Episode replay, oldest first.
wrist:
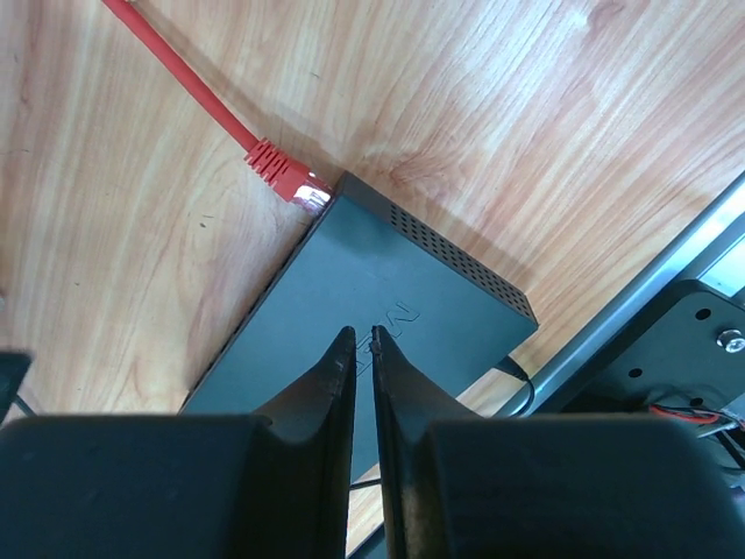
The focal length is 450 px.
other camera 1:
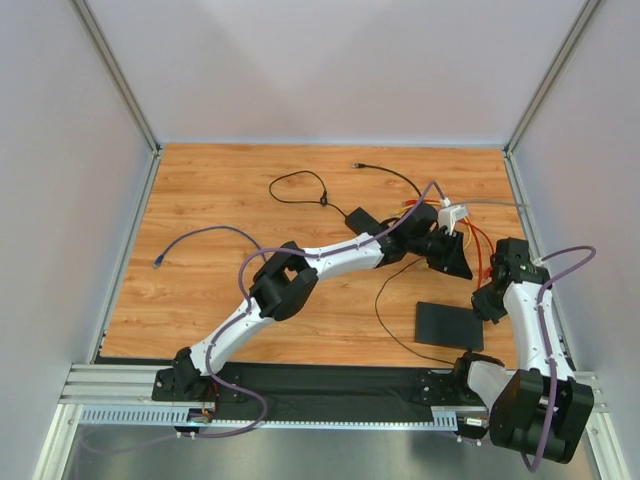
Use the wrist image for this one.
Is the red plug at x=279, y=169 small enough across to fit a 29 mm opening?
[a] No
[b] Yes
b
